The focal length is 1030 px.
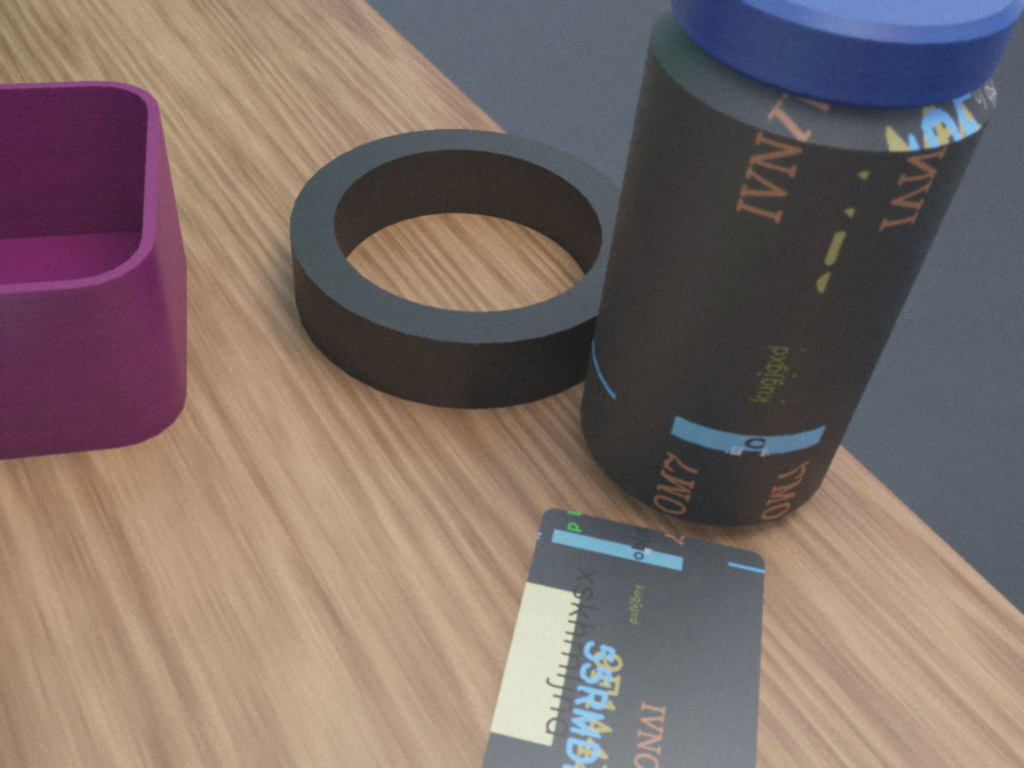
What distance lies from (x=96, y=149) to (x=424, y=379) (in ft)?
0.38

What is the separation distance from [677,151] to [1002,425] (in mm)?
1165

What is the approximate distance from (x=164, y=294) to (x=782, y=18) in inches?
5.99

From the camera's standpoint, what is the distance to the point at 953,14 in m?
0.17

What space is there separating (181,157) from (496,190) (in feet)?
0.35

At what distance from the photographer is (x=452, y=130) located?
326mm

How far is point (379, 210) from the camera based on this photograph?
0.32 meters

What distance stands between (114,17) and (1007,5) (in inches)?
13.71

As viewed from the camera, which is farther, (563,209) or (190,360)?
(563,209)

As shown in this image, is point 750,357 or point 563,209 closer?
point 750,357

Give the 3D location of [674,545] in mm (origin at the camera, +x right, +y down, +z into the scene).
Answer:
(39, 39, 247)

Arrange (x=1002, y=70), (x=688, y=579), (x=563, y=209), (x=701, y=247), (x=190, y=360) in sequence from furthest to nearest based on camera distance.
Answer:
(x=1002, y=70) → (x=563, y=209) → (x=190, y=360) → (x=688, y=579) → (x=701, y=247)

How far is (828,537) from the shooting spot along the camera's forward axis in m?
0.25

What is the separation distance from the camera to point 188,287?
300mm

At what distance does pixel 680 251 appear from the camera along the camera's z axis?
200mm

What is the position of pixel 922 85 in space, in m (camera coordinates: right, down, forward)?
(0.067, -0.049, 0.168)

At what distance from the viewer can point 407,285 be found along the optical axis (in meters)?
0.31

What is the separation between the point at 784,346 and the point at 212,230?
0.19m

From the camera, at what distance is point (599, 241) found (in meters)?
0.30

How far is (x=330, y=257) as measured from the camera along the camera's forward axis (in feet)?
0.91

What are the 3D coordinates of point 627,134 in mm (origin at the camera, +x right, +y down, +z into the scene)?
(180, -388, 1606)

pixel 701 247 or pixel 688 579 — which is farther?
pixel 688 579

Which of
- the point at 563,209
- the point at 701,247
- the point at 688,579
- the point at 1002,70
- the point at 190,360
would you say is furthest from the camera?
the point at 1002,70
